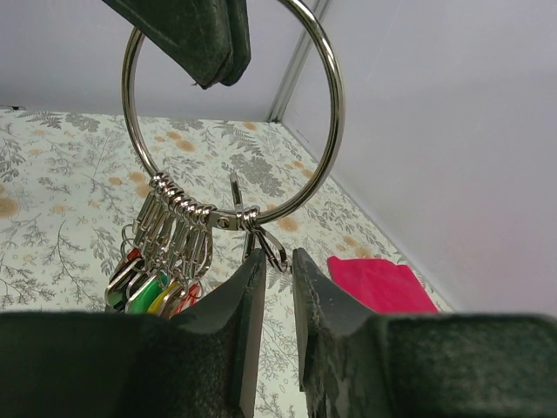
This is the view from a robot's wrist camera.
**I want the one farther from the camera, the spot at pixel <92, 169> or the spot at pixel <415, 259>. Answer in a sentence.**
The spot at pixel <415, 259> is more distant.

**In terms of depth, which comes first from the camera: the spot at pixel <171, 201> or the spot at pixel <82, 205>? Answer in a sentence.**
It's the spot at pixel <171, 201>.

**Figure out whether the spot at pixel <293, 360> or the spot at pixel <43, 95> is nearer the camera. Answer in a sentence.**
The spot at pixel <293, 360> is closer to the camera.

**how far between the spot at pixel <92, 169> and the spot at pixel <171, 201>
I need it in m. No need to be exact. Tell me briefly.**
Best guess: 0.51 m.

